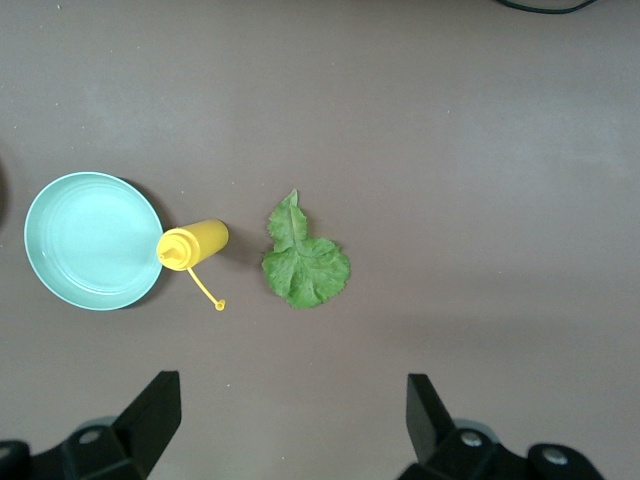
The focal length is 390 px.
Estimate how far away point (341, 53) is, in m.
0.52
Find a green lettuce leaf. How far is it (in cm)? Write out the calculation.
Position in the image: (305, 262)
Edge pixels: (269, 220), (329, 298)
Apparent span = √((329 - 269)² + (298 - 220)²) = 98 px
Physical span ≈ 14.3 cm
Depth = focal length · physical span / apparent span = 390 · 14.3 / 98 = 56.9 cm
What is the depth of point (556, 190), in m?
0.55
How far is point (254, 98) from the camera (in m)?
0.53
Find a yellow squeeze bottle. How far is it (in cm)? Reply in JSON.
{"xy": [195, 245], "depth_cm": 42.7}
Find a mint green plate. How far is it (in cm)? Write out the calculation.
Position in the image: (93, 241)
Edge pixels: (93, 172), (93, 309)
Apparent span = 309 - 172 = 137 px
Physical span ≈ 19.7 cm
Depth = focal length · physical span / apparent span = 390 · 19.7 / 137 = 56.1 cm
